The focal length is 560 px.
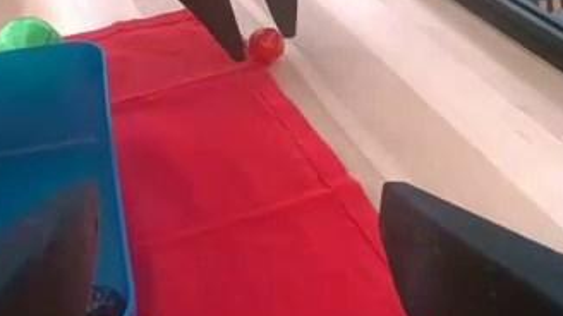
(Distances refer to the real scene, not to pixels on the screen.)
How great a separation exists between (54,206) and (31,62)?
240mm

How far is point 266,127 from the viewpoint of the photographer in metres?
0.348

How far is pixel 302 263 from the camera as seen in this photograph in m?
0.275

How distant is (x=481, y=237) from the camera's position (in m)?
0.085

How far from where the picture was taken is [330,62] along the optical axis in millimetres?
405

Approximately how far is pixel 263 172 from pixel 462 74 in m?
0.166

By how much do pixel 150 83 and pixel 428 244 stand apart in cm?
31.2

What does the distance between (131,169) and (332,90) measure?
5.72 inches

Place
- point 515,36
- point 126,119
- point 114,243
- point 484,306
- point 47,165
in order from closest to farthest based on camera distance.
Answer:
1. point 484,306
2. point 114,243
3. point 47,165
4. point 126,119
5. point 515,36

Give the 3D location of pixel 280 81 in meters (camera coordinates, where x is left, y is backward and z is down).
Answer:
(0.002, -0.385, -0.053)

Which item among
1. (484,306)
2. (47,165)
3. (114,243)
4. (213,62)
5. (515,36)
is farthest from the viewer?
(515,36)

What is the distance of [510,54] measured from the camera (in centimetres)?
41.8

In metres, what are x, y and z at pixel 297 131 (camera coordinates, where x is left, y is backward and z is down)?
(-0.009, -0.347, -0.017)

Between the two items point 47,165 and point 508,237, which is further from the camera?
point 47,165

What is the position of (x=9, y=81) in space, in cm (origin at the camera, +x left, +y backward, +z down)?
(15.5, -29.7, -4.3)

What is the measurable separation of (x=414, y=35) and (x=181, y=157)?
21.3cm

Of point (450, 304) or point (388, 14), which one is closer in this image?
point (450, 304)

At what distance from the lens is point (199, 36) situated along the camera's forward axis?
0.423 meters

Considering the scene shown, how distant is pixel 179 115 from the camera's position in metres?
0.354

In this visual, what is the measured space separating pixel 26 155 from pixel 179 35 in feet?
0.525

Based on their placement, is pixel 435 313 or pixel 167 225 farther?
pixel 167 225

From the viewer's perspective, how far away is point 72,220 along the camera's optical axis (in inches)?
3.33

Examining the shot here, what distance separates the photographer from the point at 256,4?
0.464 meters
